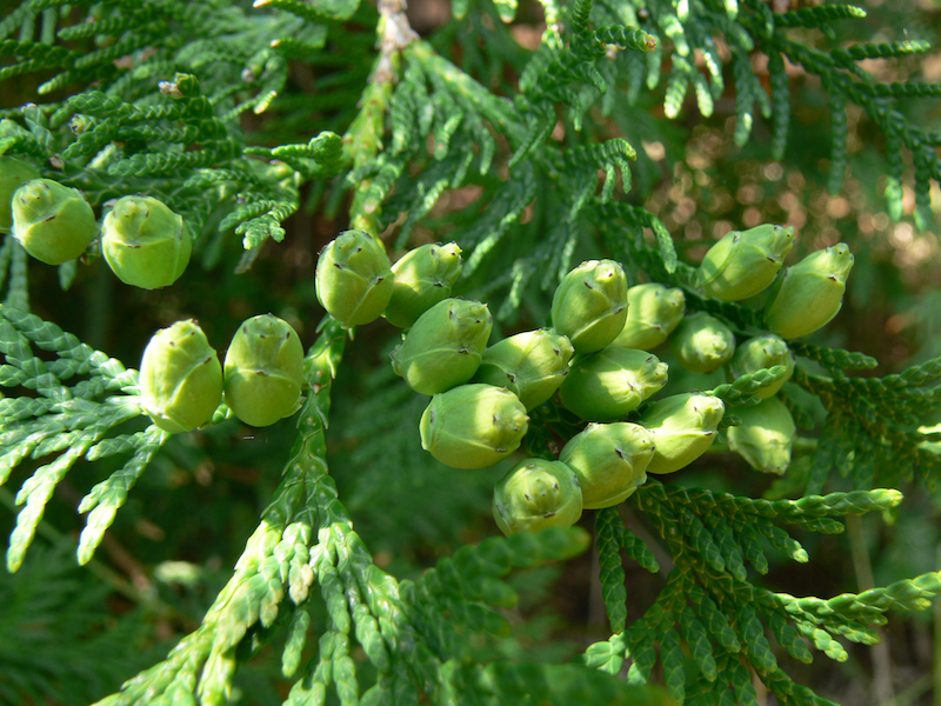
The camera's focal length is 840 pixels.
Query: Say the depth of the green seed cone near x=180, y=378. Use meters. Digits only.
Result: 0.083
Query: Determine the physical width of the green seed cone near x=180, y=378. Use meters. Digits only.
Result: 0.008
